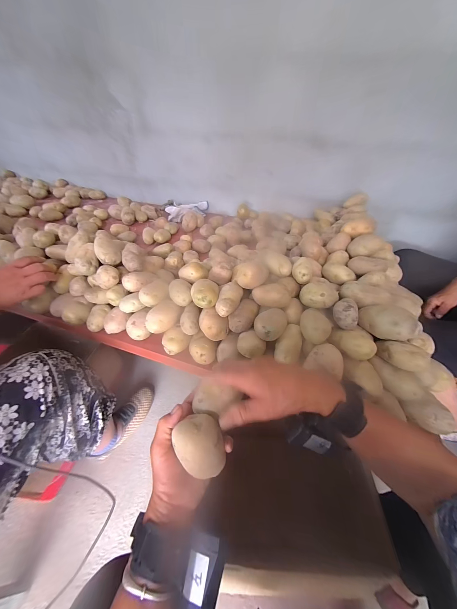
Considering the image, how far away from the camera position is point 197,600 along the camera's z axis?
191 mm

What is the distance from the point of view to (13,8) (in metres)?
0.77

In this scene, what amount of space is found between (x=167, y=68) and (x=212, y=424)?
108.1cm

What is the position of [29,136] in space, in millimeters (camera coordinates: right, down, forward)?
(-949, -800, 1025)

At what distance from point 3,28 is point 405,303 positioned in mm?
1625

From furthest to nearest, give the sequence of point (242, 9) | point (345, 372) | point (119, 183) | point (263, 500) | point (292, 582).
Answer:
1. point (119, 183)
2. point (242, 9)
3. point (263, 500)
4. point (292, 582)
5. point (345, 372)

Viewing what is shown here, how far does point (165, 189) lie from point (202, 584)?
1186mm

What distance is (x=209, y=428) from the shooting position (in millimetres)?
248

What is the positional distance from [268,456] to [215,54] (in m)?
1.21

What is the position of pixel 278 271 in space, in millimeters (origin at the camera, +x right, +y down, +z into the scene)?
(106, -70, 458)

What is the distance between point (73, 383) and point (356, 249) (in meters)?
0.69

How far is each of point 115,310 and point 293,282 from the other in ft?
1.33

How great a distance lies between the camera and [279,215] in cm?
92.5

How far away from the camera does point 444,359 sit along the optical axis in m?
0.62

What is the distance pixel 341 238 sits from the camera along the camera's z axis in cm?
56.0

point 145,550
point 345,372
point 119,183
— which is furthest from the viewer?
point 119,183

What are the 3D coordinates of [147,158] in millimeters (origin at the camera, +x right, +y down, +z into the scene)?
(-359, -645, 952)

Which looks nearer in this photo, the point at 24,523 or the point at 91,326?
the point at 91,326

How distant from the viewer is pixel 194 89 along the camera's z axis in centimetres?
76.3

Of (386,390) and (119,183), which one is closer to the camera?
(386,390)

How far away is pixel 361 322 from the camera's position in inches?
15.78

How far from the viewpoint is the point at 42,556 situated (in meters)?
0.54
